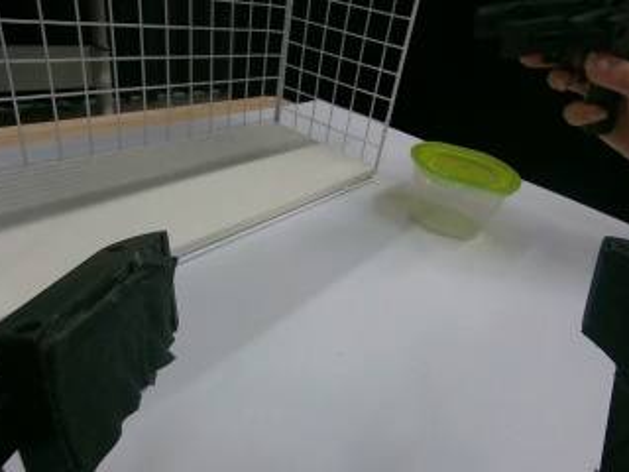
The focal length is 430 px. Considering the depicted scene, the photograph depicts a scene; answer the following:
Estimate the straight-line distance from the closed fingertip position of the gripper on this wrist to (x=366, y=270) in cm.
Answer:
21.8

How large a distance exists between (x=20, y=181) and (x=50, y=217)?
0.057 m

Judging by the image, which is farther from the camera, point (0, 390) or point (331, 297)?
point (331, 297)

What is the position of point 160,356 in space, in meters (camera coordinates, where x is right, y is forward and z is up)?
(-0.032, 0.089, -0.025)

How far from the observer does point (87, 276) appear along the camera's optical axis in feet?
0.248

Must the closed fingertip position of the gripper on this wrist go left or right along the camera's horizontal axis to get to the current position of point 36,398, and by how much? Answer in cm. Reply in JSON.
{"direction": "left", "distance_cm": 5.6}

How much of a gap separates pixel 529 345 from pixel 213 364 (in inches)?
8.22

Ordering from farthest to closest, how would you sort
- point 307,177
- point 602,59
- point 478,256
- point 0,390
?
point 307,177 → point 478,256 → point 602,59 → point 0,390

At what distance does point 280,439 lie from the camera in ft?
0.655

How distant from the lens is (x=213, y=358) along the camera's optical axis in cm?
23.4

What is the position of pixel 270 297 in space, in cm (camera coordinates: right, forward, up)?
(-2.9, 28.4, -4.1)

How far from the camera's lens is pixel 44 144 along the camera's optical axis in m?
0.379

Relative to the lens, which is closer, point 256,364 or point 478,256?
point 256,364

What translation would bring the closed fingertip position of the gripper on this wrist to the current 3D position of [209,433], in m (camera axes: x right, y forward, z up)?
(-0.065, 0.085, -0.084)

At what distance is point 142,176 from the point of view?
362mm

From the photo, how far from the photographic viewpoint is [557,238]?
432 mm

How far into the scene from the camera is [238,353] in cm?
24.0

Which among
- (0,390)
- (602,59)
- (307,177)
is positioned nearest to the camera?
(0,390)

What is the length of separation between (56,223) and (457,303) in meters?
0.283

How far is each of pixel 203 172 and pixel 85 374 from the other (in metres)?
0.338

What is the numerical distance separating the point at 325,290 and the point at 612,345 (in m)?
0.227

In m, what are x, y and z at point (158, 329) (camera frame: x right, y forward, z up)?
(-0.031, 0.087, -0.019)

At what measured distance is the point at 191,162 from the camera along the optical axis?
0.400m

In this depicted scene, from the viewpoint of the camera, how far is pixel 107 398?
0.238ft

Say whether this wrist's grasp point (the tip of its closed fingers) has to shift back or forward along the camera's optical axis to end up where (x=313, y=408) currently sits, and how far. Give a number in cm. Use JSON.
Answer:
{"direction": "forward", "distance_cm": 10.5}

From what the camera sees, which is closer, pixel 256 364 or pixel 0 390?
pixel 0 390

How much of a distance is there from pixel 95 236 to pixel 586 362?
1.106 ft
